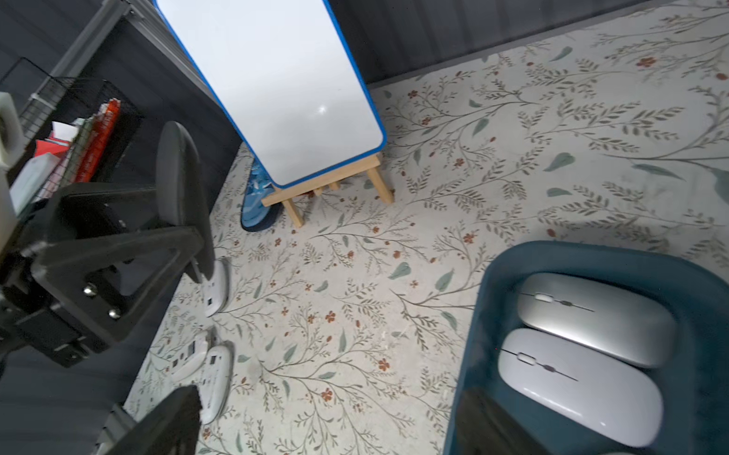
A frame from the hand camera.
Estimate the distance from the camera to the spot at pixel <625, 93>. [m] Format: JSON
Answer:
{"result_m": 0.398}
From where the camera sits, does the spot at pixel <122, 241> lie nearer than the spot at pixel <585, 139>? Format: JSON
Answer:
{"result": true}
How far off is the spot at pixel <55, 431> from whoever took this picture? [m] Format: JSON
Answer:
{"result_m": 0.534}
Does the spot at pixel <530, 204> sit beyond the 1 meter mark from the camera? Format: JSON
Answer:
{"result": false}
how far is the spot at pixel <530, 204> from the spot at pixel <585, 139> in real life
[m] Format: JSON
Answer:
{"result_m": 0.094}
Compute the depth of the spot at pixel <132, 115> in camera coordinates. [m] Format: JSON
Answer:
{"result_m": 0.518}
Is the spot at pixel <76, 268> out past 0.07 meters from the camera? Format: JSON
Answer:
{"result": true}
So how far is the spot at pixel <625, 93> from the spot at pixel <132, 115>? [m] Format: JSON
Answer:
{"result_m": 0.728}
